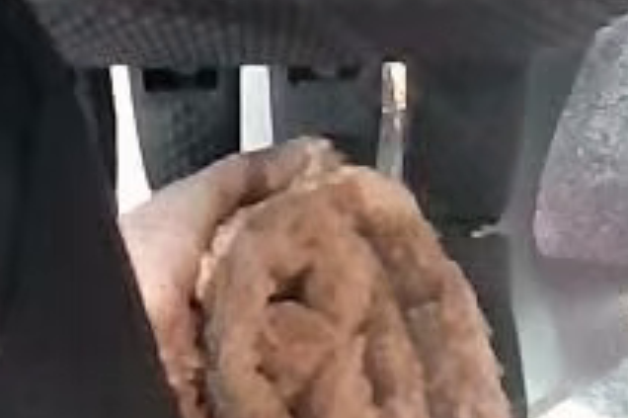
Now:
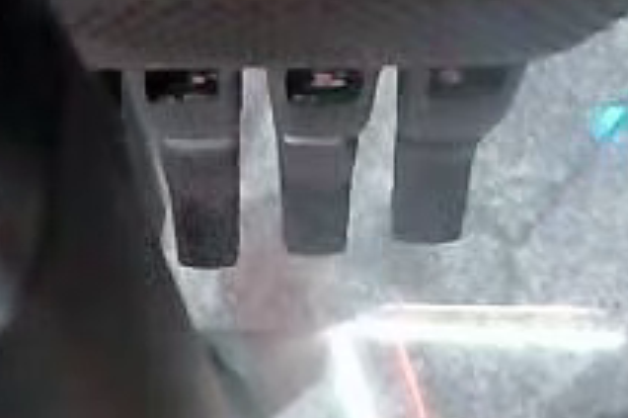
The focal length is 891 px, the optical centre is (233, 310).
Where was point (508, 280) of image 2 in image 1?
out of view
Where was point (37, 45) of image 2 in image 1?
on the gripper
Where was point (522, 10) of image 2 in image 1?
on the gripper
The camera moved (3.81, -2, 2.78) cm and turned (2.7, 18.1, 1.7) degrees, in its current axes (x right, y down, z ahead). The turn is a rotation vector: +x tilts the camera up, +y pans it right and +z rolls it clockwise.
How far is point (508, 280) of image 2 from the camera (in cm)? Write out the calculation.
In image 1: out of view, so can't triangulate
Depth ≈ 62.0 cm
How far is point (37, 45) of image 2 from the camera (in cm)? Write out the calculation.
In image 1: it moves with the camera, so can't triangulate
Depth ≈ 6.3 cm
